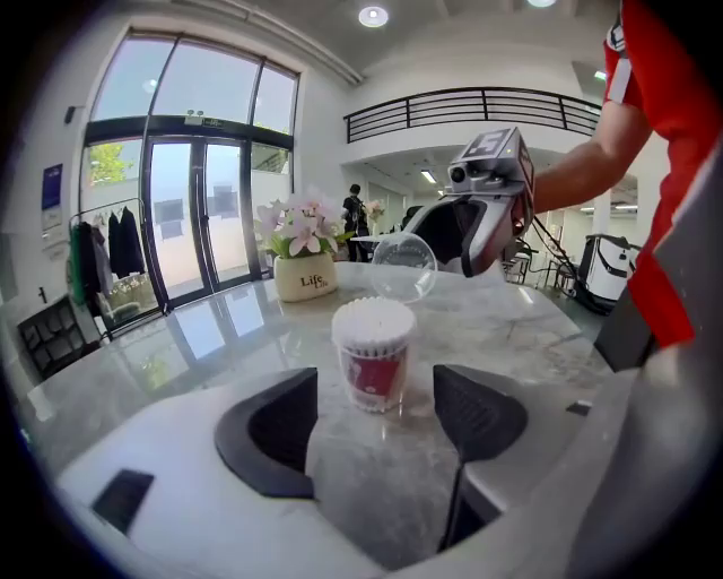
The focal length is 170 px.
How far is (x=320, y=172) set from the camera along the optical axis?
9.100ft

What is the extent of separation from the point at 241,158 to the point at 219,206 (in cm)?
78.1

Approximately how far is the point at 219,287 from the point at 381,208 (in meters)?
2.472

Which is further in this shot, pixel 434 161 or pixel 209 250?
pixel 434 161

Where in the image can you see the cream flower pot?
(306, 275)

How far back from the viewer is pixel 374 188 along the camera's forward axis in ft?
13.914

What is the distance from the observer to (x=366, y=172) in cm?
375.8

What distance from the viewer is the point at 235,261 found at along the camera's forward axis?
219.9 centimetres

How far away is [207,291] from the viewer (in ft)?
6.248

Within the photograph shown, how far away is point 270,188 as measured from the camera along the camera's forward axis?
91.45 inches

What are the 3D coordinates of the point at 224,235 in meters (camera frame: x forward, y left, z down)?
(1.972, 2.044, -0.764)

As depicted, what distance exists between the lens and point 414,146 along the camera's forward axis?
2414 millimetres

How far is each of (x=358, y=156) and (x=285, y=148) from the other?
4.678 ft

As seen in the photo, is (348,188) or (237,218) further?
(348,188)

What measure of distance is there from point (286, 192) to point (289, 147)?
809 millimetres

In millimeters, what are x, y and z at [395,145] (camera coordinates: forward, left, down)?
(2548, -520, -2613)

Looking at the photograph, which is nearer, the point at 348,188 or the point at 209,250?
the point at 209,250

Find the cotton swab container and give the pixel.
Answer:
(373, 354)

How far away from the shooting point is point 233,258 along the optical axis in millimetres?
2161
